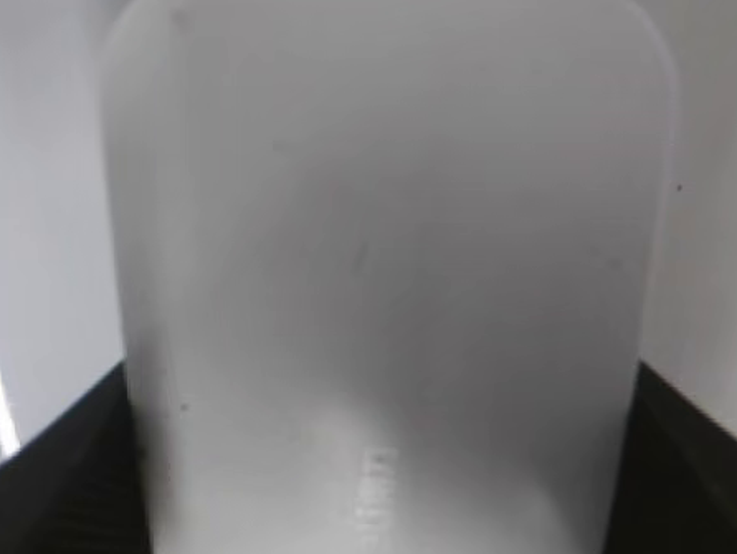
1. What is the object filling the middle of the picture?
It is a blurry, plain grey object with rounded upper corners, but it's too close and out of focus to say exactly what it is.
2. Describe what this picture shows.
A blurry close-up of a smooth grey shape with rounded upper corners and a few small specks, set against a pale grey background with dark areas in both lower corners.
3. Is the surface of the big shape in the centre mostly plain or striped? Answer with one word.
Plain
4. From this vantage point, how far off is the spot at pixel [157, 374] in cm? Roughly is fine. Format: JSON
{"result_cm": 10}
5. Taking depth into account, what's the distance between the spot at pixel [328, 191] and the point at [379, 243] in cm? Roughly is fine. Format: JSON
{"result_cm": 1}
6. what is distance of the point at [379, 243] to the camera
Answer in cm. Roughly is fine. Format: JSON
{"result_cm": 10}
